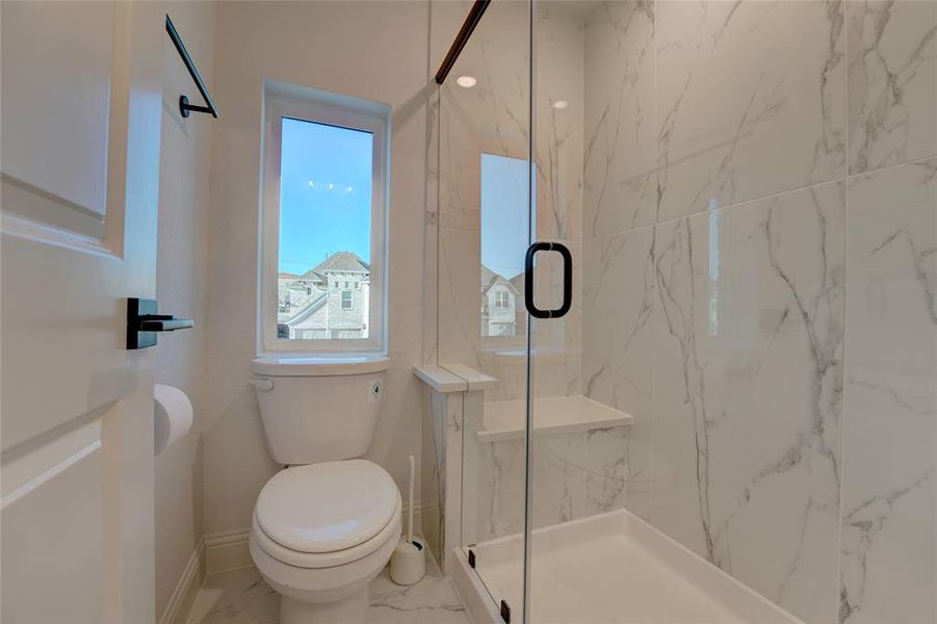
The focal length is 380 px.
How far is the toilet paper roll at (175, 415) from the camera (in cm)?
69.9
